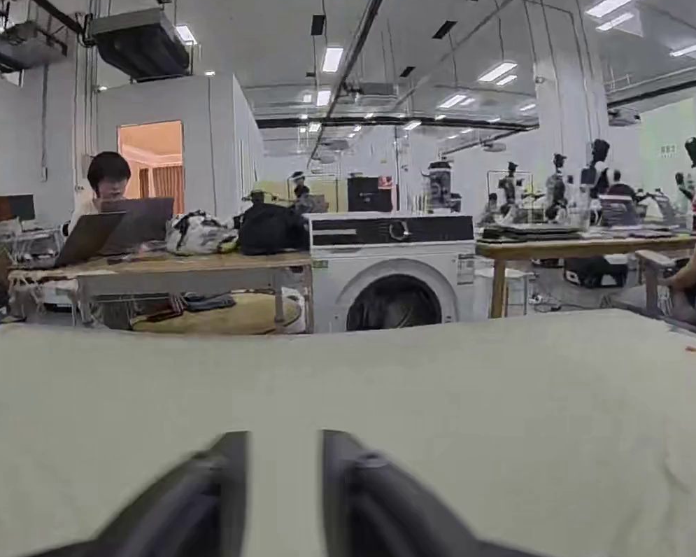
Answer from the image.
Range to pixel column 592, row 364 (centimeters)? 73.1
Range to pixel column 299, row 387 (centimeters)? 70.2
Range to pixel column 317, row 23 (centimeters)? 750.1
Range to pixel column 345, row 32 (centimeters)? 772.0
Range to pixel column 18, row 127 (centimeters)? 407.2
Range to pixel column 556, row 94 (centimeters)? 568.3
